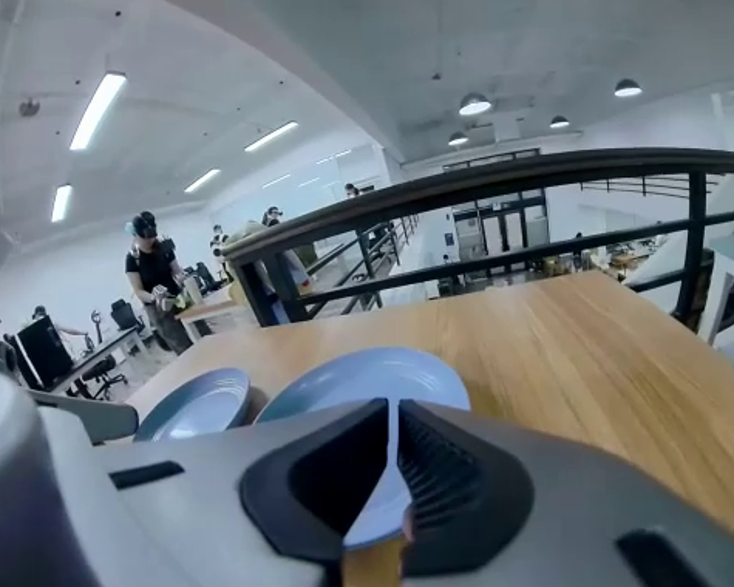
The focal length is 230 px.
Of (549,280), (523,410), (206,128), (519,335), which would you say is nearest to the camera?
(523,410)

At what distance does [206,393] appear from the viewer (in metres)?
0.405

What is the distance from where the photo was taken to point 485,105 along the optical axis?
2599 millimetres

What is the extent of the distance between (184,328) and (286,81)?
158.75 inches

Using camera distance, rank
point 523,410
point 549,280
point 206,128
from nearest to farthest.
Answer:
point 523,410, point 549,280, point 206,128

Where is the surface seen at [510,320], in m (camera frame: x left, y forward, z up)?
(-0.235, 0.339, -0.046)

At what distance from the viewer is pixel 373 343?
0.417 meters

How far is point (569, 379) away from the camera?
201 mm

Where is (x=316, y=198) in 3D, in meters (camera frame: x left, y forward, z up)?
(1.146, 4.888, 2.076)

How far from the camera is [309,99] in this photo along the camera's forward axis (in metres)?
3.457

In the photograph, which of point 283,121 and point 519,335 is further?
point 283,121

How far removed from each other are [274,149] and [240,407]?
5.612 m

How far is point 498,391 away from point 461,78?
16.412 feet

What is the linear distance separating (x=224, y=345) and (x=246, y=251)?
0.953 feet

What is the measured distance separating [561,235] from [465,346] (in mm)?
7076

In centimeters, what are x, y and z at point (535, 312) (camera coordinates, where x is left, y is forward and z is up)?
(-28.1, 33.2, -3.4)

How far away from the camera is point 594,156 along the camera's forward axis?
34.4 centimetres

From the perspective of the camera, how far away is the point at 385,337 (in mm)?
422

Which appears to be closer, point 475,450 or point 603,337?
point 475,450

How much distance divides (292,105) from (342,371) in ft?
16.365

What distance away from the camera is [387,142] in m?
3.921

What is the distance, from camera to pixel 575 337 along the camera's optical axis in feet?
0.813

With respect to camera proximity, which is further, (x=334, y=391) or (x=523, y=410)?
(x=334, y=391)
